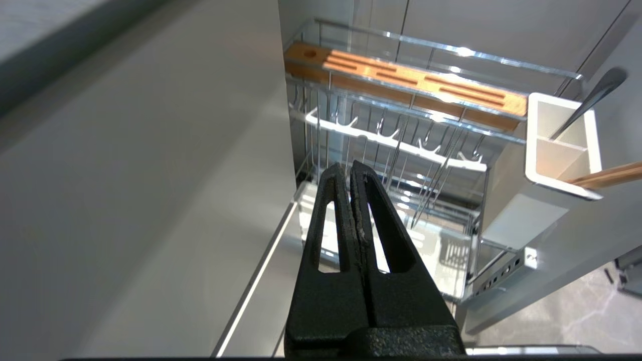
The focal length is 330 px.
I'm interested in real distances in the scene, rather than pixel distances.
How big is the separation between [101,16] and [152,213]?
118 mm

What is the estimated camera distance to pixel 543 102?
43.5cm

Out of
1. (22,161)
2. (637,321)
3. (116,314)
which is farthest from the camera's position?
(637,321)

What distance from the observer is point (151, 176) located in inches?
7.91

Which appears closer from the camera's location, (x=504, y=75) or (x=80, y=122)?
(x=80, y=122)

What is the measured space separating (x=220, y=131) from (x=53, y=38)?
0.136 meters

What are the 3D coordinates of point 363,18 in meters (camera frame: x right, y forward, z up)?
(0.081, 0.585, 0.304)

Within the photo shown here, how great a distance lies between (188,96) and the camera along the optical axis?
210 mm

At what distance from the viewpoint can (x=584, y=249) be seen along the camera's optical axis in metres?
0.404

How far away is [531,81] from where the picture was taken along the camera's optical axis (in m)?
0.605

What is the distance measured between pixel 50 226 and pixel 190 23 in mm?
132

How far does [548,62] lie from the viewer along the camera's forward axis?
56.9 centimetres

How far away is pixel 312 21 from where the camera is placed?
57.8cm

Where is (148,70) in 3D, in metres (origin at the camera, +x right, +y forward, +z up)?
(-0.091, 0.173, 0.062)

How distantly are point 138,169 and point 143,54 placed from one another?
0.209ft

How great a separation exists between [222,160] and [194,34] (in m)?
0.105

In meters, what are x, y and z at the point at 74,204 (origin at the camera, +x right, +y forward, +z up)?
(-0.118, 0.157, -0.008)

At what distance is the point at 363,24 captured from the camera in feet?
1.949

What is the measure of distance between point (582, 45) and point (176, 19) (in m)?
0.637

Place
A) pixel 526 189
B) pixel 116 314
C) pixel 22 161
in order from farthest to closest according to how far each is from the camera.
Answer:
pixel 526 189 > pixel 116 314 > pixel 22 161

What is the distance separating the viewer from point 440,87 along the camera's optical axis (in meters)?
0.462

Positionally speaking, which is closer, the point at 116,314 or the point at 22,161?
the point at 22,161

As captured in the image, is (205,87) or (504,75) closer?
(205,87)
